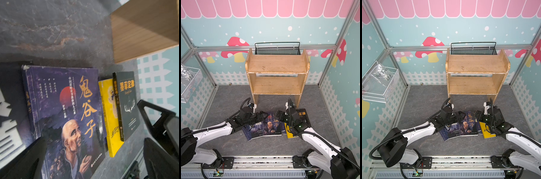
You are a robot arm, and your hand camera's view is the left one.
Relative to the end effector, the robed-man book seen at [66, 108] falls on the left.
Relative to the end effector, the black antler book seen at [128, 105] falls on the right.
Relative to the end effector, the yellow book seen at [109, 117] falls on the right.
The depth of the robed-man book seen at [66, 108] is 0.182m.
Counting only the direction the gripper points, the yellow book seen at [109, 117] is ahead of the jaw tips by 0.165m.
